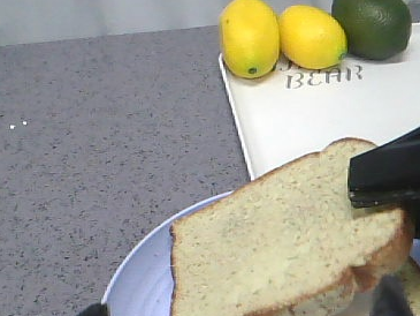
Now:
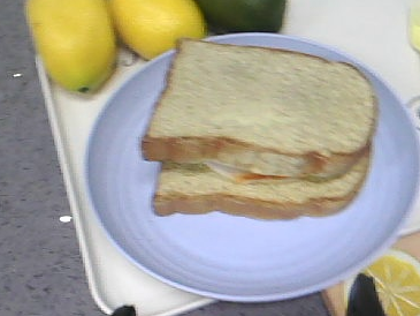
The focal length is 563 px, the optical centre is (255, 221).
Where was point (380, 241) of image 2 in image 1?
out of view
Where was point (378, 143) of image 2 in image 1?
out of view
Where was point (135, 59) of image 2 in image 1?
[289, 66]
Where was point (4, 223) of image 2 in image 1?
[181, 147]
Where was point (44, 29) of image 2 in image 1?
[232, 25]
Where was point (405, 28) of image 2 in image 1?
out of view
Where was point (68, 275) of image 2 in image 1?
[226, 177]
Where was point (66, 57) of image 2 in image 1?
[244, 44]
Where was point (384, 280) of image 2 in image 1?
out of view
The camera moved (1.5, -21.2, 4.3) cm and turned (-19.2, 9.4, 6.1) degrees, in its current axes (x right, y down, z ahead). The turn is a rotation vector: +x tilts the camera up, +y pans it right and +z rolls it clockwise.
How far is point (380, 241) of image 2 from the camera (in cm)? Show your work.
Same point in image 1: out of view, so can't triangulate
Estimated depth ≈ 34.8 cm
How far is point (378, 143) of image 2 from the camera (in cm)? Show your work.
Same point in image 1: out of view, so can't triangulate
Estimated depth ≈ 40.9 cm
